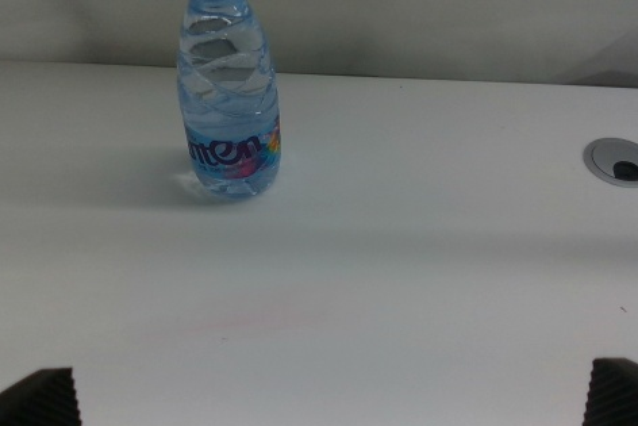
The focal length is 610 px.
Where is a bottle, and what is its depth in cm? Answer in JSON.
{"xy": [227, 87], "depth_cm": 38.0}
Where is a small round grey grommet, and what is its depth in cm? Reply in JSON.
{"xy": [621, 162], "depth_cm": 47.4}
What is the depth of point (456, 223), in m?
0.432
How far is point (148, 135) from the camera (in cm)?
49.5
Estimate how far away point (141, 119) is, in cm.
50.8
